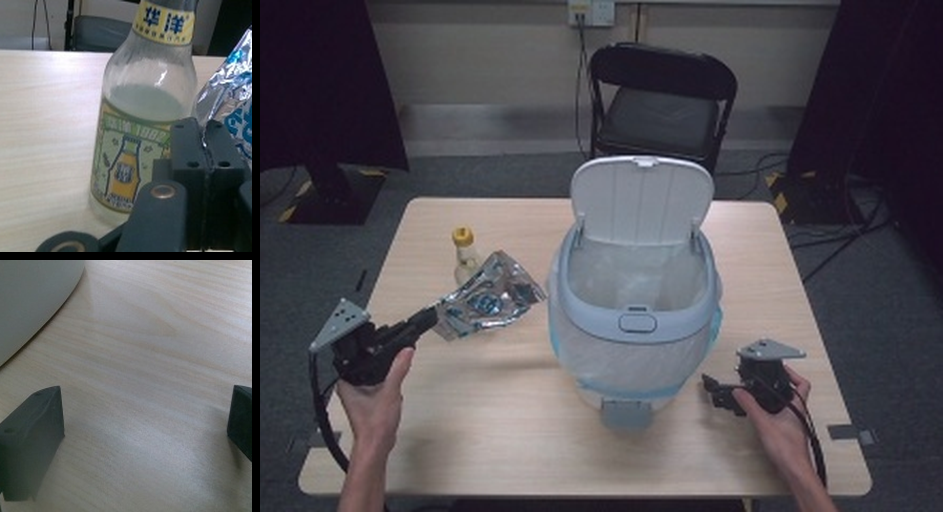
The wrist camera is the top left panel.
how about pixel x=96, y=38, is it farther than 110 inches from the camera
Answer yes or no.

no

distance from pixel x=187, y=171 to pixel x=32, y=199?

about 8.0 inches

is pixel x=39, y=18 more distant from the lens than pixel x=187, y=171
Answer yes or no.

yes

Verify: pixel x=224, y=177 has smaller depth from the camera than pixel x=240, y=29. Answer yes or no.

yes

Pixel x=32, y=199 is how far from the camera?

about 10.1 inches

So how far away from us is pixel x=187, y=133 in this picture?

about 4.0 inches

